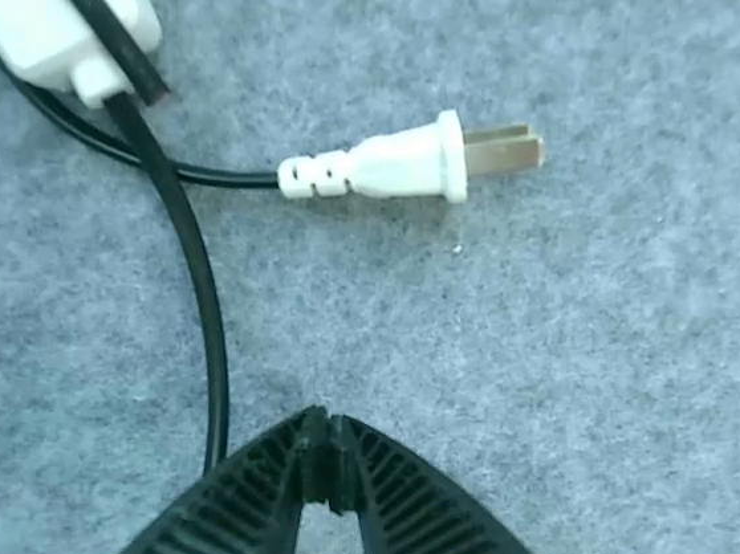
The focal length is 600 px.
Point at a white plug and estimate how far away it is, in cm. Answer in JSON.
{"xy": [425, 159], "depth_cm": 12.1}
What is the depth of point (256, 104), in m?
0.138
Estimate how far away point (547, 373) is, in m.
0.148
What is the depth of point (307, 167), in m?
0.130
